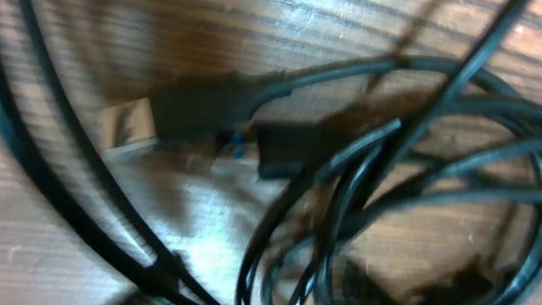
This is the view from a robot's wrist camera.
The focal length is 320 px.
Could you estimate how far the flat plug at (137,126) is from the camera?
Looks like 81 mm.

distance from camera to point (106,31)?
Point (106,31) sits about 80 mm away.

Tell me if point (438,63) is beyond 62 mm from the camera.
yes

Estimate the distance between the camera and point (515,142).
Approximately 104 mm.

How far is point (106,31) from point (195,163)?
42 mm or so.

Next, the distance between point (533,153) and the flat plug at (137,126).
The distance is about 127 mm.

Distance from camera to point (533,153): does it exceed 80 mm?
yes

Point (440,35) — depth?
It's roughly 94 mm from the lens.

